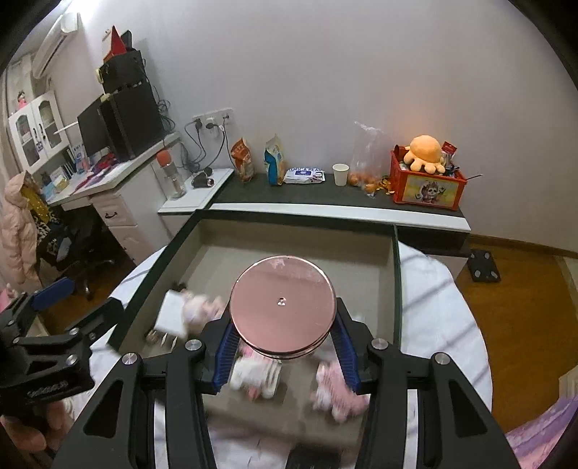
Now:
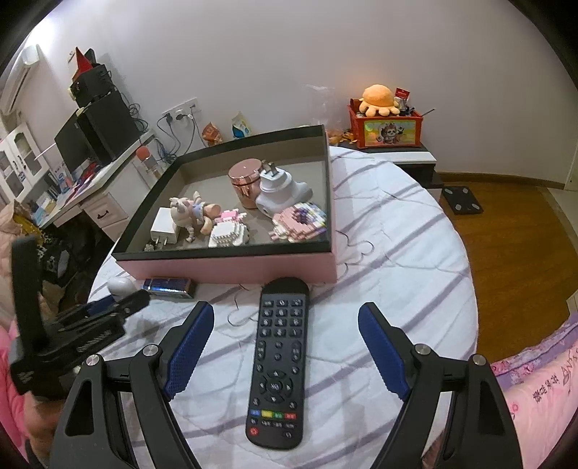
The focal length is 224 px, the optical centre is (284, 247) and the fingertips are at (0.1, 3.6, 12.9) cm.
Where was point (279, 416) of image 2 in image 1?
out of view
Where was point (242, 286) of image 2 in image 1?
[268, 434]
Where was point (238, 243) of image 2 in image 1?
[269, 394]
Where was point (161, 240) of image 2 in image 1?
[168, 338]
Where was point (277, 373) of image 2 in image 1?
out of view
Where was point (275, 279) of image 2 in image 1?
[308, 443]
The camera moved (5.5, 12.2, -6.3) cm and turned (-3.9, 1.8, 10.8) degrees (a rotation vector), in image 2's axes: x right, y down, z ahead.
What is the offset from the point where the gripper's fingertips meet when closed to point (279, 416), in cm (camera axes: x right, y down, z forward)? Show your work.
Same point in image 1: out of view, so can't triangulate
Estimated depth ≈ 13.2 cm
Right of the camera ≈ -0.4 cm
Down from the camera ≈ 12.7 cm
From the fingertips = (right, down, depth) - fingertips = (-0.4, 12.7, 13.2) - (0.1, 3.6, 12.9) = (-0.5, 9.1, 0.3) cm
Between the fingers? no
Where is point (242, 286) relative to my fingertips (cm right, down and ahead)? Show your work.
Same point in image 1: (268, 434)
Lens distortion: too large to triangulate
Estimated depth ≈ 22.9 cm
Right of the camera ≈ -4.5 cm
Down from the camera ≈ 4.1 cm
From the fingertips = (right, down, depth) - fingertips = (-4.5, 4.1, 22.9) - (0.1, 3.6, 12.9) = (-4.6, 0.5, 10.0) cm
Between the fingers? no
